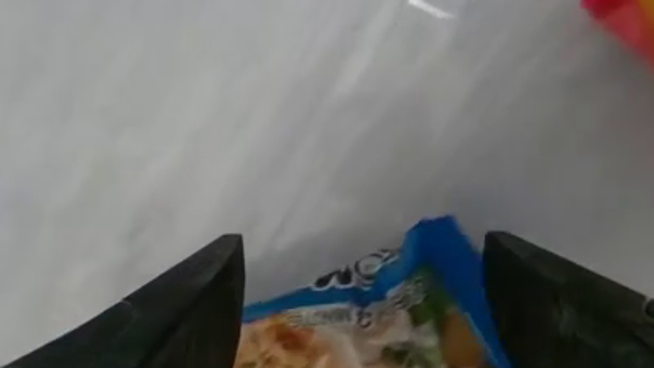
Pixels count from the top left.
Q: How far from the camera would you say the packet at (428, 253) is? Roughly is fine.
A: 5 inches.
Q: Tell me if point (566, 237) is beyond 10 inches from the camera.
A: No.
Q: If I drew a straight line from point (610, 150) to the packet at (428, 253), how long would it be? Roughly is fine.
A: 2 inches.
